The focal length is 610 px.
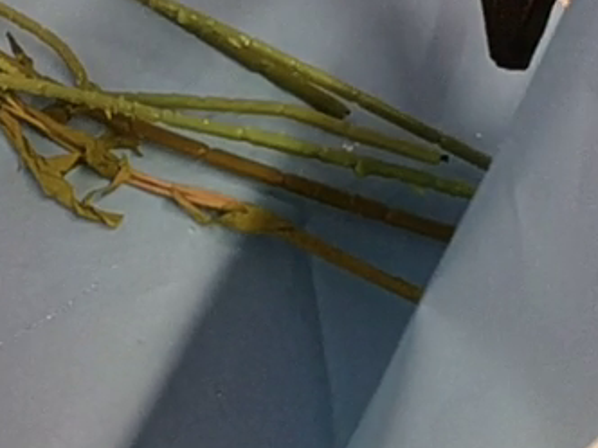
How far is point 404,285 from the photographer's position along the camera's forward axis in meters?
0.18

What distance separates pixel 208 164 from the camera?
19.6 cm

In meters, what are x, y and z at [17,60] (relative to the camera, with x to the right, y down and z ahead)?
(-0.105, -0.060, 0.207)

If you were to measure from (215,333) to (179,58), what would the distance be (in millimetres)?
106

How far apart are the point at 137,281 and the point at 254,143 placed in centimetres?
6.1

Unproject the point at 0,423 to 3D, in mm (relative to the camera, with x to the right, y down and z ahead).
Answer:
(-81, 54, 147)

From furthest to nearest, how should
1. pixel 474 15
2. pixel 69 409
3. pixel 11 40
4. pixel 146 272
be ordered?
pixel 474 15, pixel 11 40, pixel 146 272, pixel 69 409

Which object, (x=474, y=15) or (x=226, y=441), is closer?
(x=226, y=441)

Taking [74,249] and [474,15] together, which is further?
[474,15]

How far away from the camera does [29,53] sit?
0.694 feet

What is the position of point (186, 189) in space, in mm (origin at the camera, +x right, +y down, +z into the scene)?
(-35, -11, 188)

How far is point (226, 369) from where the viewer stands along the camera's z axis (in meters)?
0.17

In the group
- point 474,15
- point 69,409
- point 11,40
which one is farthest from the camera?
point 474,15

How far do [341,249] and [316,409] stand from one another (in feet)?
0.16

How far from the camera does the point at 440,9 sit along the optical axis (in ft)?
0.83

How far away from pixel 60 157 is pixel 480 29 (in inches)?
7.07

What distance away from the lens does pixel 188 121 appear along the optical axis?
0.20 meters

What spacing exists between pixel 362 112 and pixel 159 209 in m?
0.08

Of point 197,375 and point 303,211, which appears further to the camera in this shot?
point 303,211

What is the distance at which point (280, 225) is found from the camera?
187 millimetres

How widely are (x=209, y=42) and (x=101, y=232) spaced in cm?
8.7

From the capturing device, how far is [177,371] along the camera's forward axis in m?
0.16

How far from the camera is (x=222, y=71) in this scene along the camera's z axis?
0.22m
